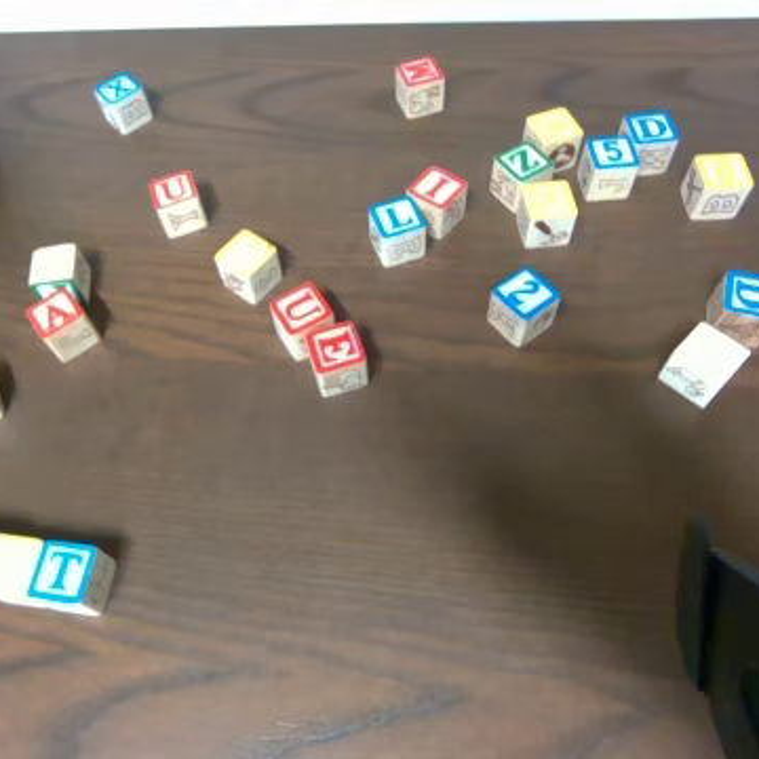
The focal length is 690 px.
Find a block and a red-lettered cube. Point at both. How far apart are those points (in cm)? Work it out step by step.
Block: at (523, 306), depth: about 40.2 cm
Red-lettered cube: at (302, 313), depth: about 41.4 cm
Difference across the image: about 13.1 cm
Depth difference = 41.4 - 40.2 = 1.2 cm
Total distance = sqrt(difference across the image^2 + depth difference^2) = sqrt(13.1^2 + 1.2^2) = 13.2 cm
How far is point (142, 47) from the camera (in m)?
0.614
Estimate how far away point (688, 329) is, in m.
0.419
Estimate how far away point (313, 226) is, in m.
0.488
